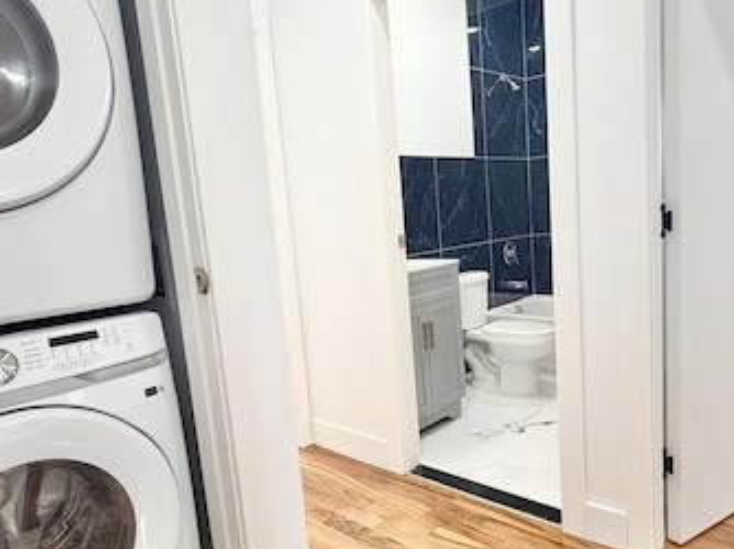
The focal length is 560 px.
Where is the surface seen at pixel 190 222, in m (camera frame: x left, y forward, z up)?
(0.35, 1.14, 0.10)

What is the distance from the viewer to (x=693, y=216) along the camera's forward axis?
1602mm

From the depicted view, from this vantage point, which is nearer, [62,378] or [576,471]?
[62,378]

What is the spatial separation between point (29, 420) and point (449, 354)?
6.94 ft

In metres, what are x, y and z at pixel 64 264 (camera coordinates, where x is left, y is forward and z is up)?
(0.57, 1.09, 0.02)

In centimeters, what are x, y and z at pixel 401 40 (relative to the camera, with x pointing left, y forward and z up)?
(-20, 317, 129)

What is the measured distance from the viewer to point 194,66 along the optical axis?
3.63 ft

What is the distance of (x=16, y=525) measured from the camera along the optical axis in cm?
109

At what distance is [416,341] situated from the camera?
2.64 m

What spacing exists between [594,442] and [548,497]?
45 centimetres

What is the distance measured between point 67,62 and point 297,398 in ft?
6.24

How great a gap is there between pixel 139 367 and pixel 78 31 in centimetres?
65

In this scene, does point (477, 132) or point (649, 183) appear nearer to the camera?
point (649, 183)

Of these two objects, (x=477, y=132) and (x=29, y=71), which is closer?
(x=29, y=71)

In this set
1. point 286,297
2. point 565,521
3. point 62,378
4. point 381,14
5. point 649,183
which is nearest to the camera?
point 62,378

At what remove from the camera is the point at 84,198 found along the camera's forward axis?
1.12m

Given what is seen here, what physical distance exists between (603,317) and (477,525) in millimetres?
846

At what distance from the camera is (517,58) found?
3939 millimetres

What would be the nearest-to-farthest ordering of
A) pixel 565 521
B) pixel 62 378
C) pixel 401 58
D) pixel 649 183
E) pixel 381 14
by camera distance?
pixel 62 378 → pixel 649 183 → pixel 565 521 → pixel 381 14 → pixel 401 58

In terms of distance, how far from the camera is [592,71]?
5.14 ft

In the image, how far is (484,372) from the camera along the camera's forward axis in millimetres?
3294

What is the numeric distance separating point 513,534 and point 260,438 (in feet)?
3.51

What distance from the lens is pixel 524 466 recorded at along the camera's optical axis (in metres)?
2.31
